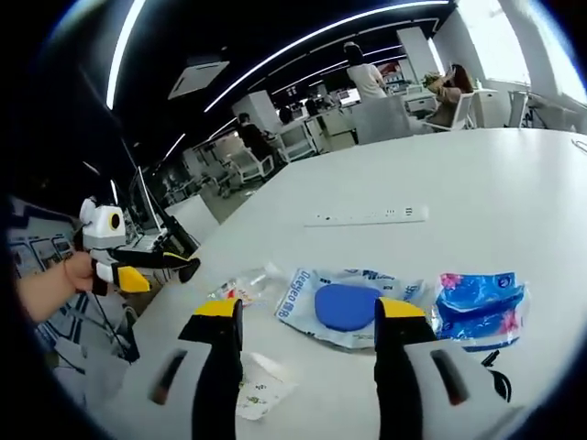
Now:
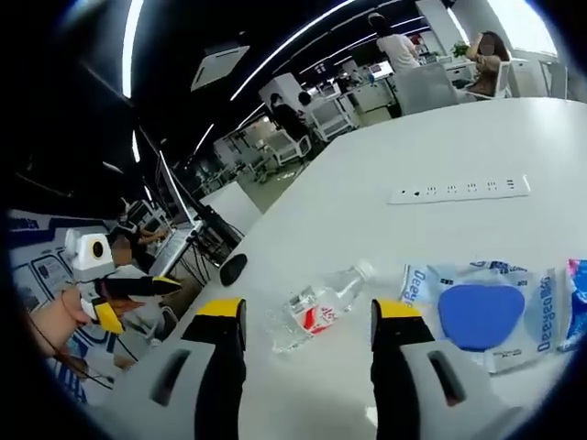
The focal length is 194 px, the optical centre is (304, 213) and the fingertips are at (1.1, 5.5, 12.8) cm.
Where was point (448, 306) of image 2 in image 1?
[322, 297]
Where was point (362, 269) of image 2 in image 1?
[269, 269]
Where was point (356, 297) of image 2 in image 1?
[264, 288]
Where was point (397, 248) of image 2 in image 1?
[300, 257]
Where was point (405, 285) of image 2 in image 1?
[293, 280]
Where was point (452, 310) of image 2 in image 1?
[325, 300]
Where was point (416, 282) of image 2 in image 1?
[302, 279]
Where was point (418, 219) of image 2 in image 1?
[323, 238]
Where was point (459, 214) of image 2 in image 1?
[354, 234]
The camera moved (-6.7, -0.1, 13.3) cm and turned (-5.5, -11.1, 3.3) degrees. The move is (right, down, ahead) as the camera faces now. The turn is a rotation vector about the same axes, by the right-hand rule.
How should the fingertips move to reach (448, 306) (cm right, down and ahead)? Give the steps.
Same point in image 1: (322, 297)
Lens distortion: too large to triangulate
Depth ≈ 14.7 cm
Right of the camera ≈ 15.6 cm
Down from the camera ≈ 10.1 cm
Offset = (right, down, depth) - fingertips = (15.6, 10.1, 14.7) - (1.1, 5.5, 12.8) = (14.5, 4.6, 1.9) cm
Between the fingers? no
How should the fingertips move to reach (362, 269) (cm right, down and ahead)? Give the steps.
Same point in image 1: (269, 269)
Lens distortion: too large to triangulate
Depth ≈ 22.9 cm
Right of the camera ≈ 7.3 cm
Down from the camera ≈ 7.1 cm
Offset = (right, down, depth) - fingertips = (7.3, 7.1, 22.9) - (1.1, 5.5, 12.8) = (6.2, 1.6, 10.1) cm
Between the fingers? no
